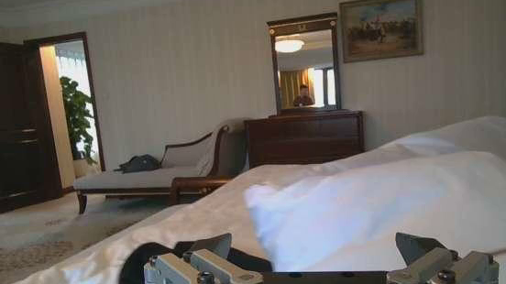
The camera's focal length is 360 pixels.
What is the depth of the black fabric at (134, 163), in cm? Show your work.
True size ≈ 43.6 cm
Edges: (119, 165), (159, 161)
Size in pixels = √((159 - 119)² + (165 - 161)²) = 40 px
Distance from the camera = focal length · true size / size in pixels = 360 · 43.6 / 40 = 392.4 cm
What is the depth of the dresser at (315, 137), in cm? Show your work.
True size ≈ 107.9 cm
Edges: (248, 142), (362, 134)
Size in pixels = √((362 - 248)² + (142 - 134)²) = 114 px
Distance from the camera = focal length · true size / size in pixels = 360 · 107.9 / 114 = 340.7 cm
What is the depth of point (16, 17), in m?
4.307
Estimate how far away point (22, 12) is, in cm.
427.8
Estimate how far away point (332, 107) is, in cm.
364.3
